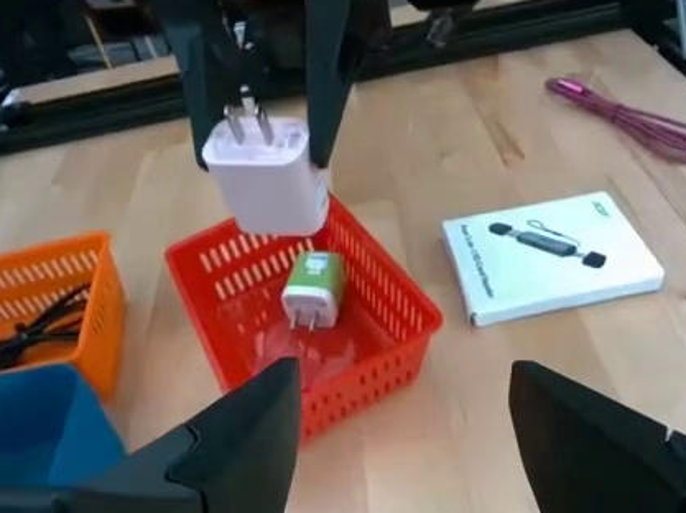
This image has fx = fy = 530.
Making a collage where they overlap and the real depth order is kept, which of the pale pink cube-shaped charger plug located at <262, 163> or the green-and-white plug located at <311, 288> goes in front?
The pale pink cube-shaped charger plug
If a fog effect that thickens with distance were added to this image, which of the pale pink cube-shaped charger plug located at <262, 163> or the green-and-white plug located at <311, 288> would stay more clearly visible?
The pale pink cube-shaped charger plug
